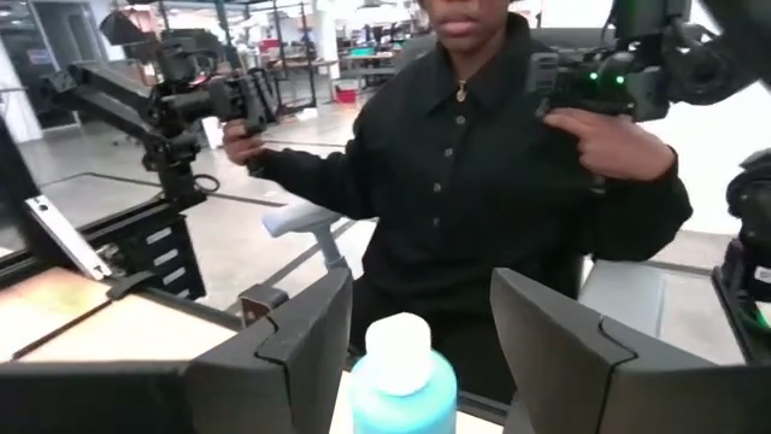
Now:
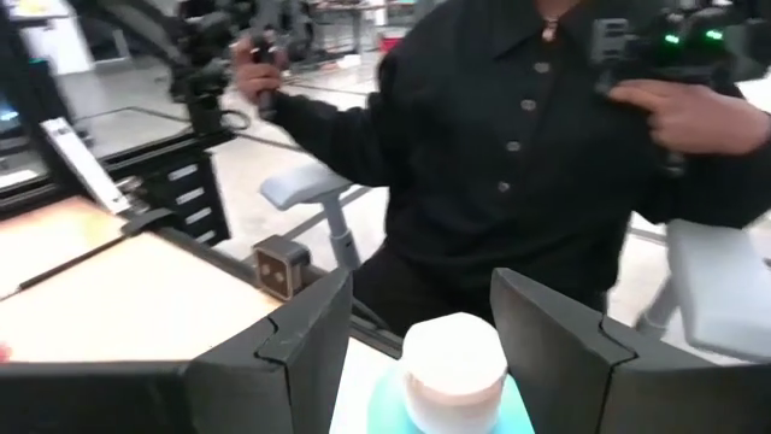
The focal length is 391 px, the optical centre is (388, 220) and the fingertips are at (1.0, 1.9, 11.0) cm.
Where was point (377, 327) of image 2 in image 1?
[354, 352]
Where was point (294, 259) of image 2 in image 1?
[276, 302]
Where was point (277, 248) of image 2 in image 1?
[260, 295]
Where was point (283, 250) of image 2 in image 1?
[265, 296]
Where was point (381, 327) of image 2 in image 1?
[357, 352]
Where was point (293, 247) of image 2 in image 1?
[274, 292]
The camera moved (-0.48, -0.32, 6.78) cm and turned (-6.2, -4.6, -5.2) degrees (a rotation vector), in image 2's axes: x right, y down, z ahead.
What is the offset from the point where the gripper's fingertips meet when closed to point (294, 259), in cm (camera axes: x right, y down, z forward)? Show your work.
Same point in image 1: (276, 302)
Lens distortion: small, but there's too little parallax to triangulate reliably
Depth ≈ 34.0 cm
Right of the camera = (x − centre x) × depth / focal length = (294 − 388) × 34.0 / 391 = -8.2 cm
Down from the camera = (y − centre y) × depth / focal length = (259 − 220) × 34.0 / 391 = 3.4 cm
From the fingertips = (right, down, depth) − fingertips = (-8.2, 3.4, 34.0) − (1.0, 1.9, 11.0) = (-9.2, 1.5, 23.0) cm
Between the fingers? no
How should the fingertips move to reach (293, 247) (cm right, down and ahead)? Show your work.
Same point in image 1: (274, 292)
Lens distortion: small, but there's too little parallax to triangulate reliably
Depth ≈ 35.1 cm
Right of the camera = (x − centre x) × depth / focal length = (293 − 388) × 35.1 / 391 = -8.5 cm
Down from the camera = (y − centre y) × depth / focal length = (247 − 220) × 35.1 / 391 = 2.4 cm
From the fingertips = (right, down, depth) − fingertips = (-8.5, 2.4, 35.1) − (1.0, 1.9, 11.0) = (-9.5, 0.5, 24.1) cm
Between the fingers? no
